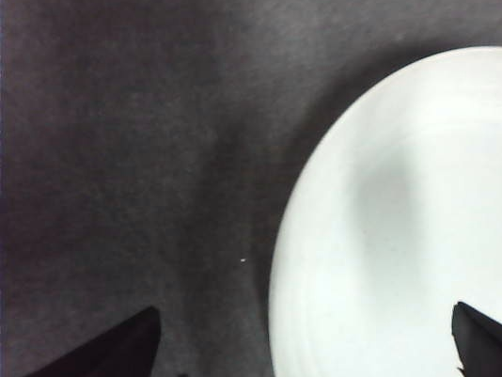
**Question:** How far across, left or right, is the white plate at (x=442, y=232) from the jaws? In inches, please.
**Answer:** My estimate is 2.3 in right.

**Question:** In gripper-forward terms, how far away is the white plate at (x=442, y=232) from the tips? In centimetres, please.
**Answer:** Approx. 7.1 cm.

